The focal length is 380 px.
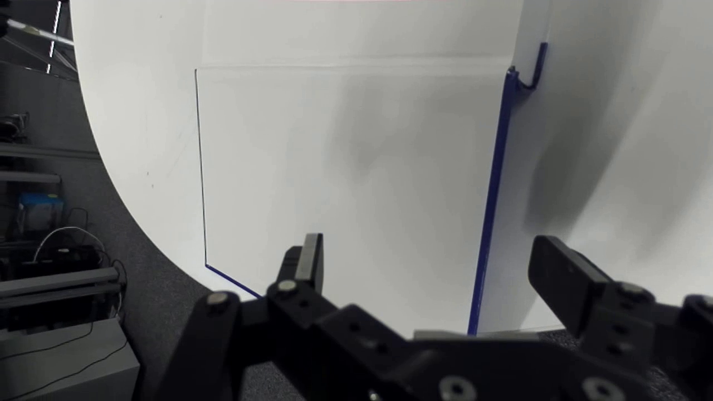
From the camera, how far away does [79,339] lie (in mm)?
2133

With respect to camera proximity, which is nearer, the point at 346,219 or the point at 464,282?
the point at 464,282

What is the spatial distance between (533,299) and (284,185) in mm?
170

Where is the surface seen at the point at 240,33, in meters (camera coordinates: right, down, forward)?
(-0.083, -0.126, 0.289)

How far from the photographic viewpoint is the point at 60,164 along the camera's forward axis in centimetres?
319.3

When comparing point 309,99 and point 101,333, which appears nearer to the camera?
point 309,99

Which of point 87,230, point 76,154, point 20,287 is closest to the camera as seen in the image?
point 76,154

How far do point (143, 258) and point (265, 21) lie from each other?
2.279 meters

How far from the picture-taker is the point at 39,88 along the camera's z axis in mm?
3634

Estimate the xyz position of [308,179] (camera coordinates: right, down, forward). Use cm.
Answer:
(-2.8, -1.4, 25.4)

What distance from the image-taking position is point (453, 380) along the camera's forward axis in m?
0.072

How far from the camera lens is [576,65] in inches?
6.79

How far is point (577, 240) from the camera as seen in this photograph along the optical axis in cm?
17.2

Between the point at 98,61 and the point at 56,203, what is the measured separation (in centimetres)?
323.0

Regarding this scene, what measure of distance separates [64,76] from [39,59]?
5.39 inches

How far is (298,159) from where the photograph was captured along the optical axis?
257 millimetres

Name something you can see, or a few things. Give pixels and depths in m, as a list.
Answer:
- cover [345, 189]: 0.236 m

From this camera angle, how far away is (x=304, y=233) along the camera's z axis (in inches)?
10.30
